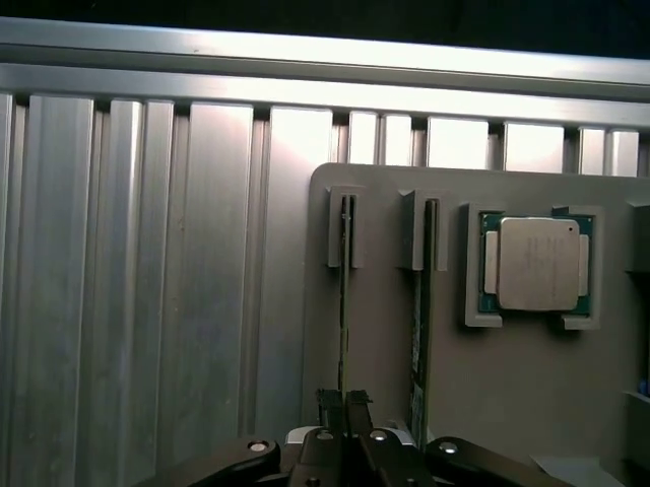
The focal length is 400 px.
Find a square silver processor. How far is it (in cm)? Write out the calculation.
Pixel: (533, 262)
Edges: (538, 218), (538, 310)
Size in the image = 310 - 218 = 92 px
True size ≈ 4.3 cm
Distance from the camera = focal length × true size / size in the image = 400 × 4.3 / 92 = 18.7 cm
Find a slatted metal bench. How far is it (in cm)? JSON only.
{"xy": [153, 285], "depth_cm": 19.6}
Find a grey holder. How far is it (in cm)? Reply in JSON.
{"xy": [381, 325], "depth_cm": 19.7}
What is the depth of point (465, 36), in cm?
103.8
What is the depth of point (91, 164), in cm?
19.5
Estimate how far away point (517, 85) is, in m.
0.21
